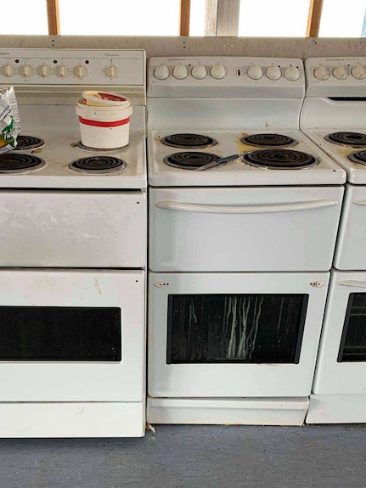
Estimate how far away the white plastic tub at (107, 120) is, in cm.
153.0
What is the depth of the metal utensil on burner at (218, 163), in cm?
143.9
